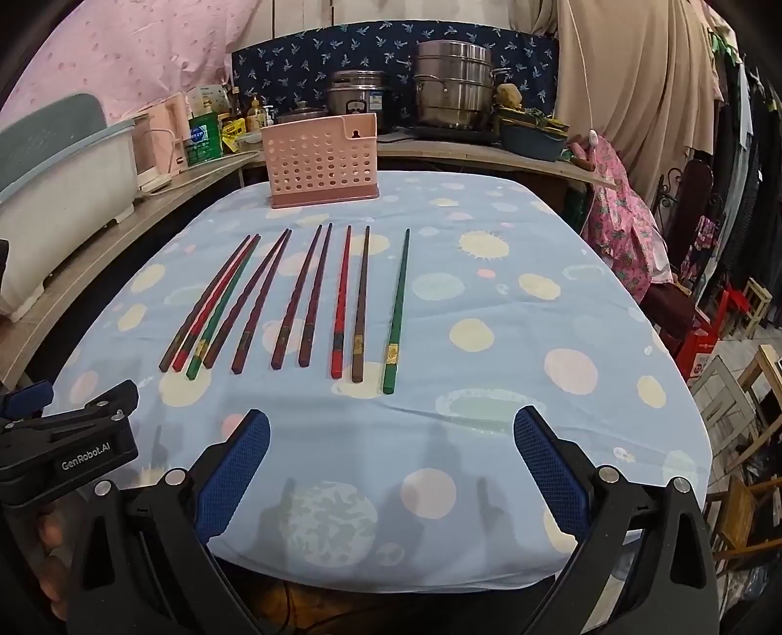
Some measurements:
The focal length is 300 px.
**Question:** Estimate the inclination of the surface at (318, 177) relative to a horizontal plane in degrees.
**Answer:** 89

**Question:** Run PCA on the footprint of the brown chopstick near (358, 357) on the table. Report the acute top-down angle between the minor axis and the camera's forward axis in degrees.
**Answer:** 88

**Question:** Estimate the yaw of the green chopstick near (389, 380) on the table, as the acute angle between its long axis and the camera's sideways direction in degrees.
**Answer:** 85

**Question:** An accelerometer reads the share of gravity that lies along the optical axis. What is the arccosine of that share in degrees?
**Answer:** 49

